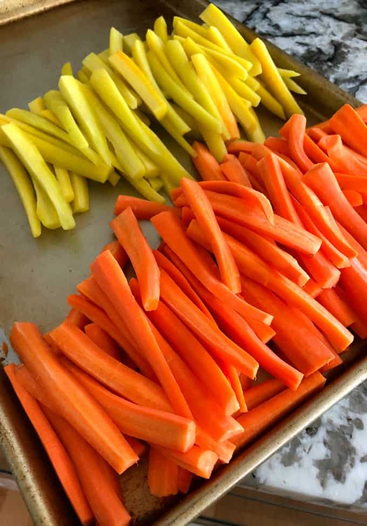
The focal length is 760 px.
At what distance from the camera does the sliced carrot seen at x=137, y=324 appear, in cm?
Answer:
Roughly 44.6 cm
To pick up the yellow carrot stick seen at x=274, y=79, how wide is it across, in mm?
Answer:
Roughly 13 mm
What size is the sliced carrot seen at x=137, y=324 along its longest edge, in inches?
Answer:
Roughly 4.2 in
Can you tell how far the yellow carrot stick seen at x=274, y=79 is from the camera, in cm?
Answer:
Roughly 62.1 cm
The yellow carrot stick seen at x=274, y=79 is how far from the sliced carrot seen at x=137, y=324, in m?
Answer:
Roughly 0.274 m
